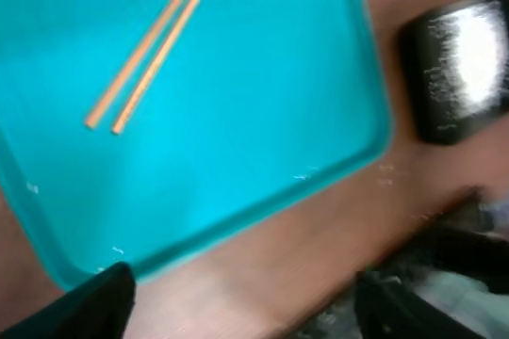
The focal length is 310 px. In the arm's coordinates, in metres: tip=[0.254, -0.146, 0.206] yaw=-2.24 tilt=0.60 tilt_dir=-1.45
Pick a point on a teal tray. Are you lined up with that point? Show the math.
Teal tray: at (260, 121)
Where the gripper would land, going straight down: (145, 196)
Error right in the picture ≈ 0.121 m
Error up in the picture ≈ 0.077 m
Picture right, in the arm's axes = (cos(yaw), sin(yaw)) = (cos(-2.24), sin(-2.24)) = (-0.620, -0.784)
Picture up, in the arm's axes = (-sin(yaw), cos(yaw)) = (0.784, -0.620)
Move = error right × picture right + error up × picture up = 0.121 × (-0.620, -0.784) + 0.077 × (0.784, -0.620) = (-0.015, -0.143) m
New position = tip + move = (0.254, -0.146) + (-0.015, -0.143) = (0.239, -0.289) m
Length of the move = √((-0.015)² + (-0.143)²) = 0.144 m
Lined up (within 0.02 m)? 0.144 ≥ 0.02, so no
